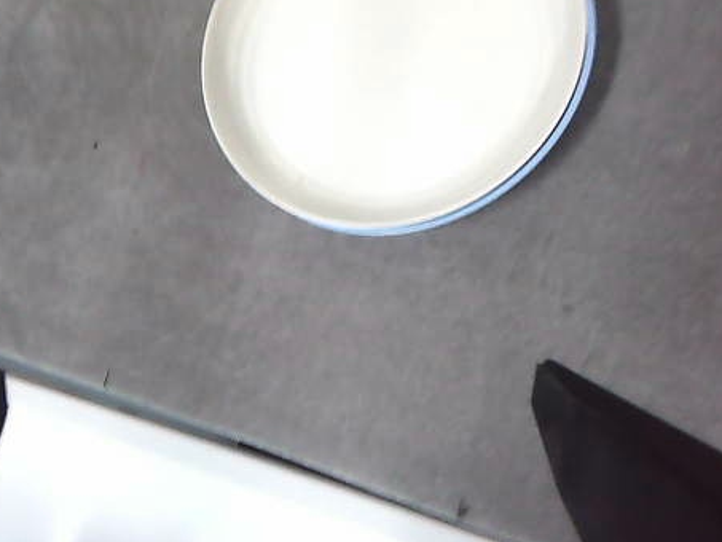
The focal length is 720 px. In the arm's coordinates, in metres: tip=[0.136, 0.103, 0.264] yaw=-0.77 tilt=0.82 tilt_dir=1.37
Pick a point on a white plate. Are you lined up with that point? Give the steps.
White plate: pixel (392, 42)
Where the gripper would land, going straight down: (539, 418)
Gap right in the picture ≈ -0.058 m
Gap up in the picture ≈ 0.203 m
Picture right, in the arm's axes = (cos(yaw), sin(yaw)) = (cos(-0.77), sin(-0.77)) = (0.718, -0.696)
Picture up, in the arm's axes = (-sin(yaw), cos(yaw)) = (0.696, 0.718)
Move = gap right × picture right + gap up × picture up = -0.058 × (0.718, -0.696) + 0.203 × (0.696, 0.718) = (0.100, 0.186) m
New position = tip + move = (0.136, 0.103) + (0.100, 0.186) = (0.236, 0.289) m
Length of the move = √(0.100² + 0.186²) = 0.211 m
Lined up (within 0.02 m)? 0.211 ≥ 0.02, so no
